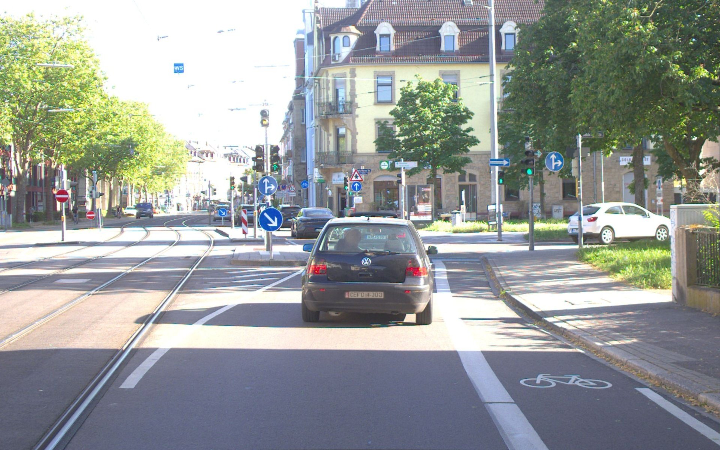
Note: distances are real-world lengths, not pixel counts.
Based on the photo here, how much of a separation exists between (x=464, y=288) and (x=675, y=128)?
565 cm

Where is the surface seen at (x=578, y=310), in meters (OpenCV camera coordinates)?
(3.18, 1.28, 18.45)

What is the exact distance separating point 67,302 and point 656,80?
1158cm

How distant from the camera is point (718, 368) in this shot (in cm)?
1179

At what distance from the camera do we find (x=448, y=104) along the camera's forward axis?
7758 cm

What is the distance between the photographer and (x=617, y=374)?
12.0 m

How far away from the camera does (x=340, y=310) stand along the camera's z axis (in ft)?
51.9

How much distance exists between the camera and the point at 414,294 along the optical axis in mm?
15357

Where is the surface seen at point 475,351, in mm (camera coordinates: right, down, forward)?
(1265, 1395, 13806)

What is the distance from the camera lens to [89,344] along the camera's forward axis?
14031 millimetres

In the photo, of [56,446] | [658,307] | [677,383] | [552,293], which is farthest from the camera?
[552,293]

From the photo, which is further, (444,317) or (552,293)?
(552,293)

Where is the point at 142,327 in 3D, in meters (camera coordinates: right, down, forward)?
(-2.68, 1.32, 16.03)

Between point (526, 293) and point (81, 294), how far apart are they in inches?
301

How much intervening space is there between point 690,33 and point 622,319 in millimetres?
10724

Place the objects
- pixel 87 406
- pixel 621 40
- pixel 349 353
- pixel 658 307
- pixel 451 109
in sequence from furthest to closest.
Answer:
1. pixel 451 109
2. pixel 621 40
3. pixel 658 307
4. pixel 349 353
5. pixel 87 406

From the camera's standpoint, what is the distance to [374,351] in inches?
538

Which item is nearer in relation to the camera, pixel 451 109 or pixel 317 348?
pixel 317 348

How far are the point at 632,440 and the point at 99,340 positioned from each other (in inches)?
299

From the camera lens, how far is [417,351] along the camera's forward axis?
1370cm

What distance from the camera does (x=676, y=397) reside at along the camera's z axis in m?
10.6

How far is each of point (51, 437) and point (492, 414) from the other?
322 centimetres

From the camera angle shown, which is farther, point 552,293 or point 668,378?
point 552,293
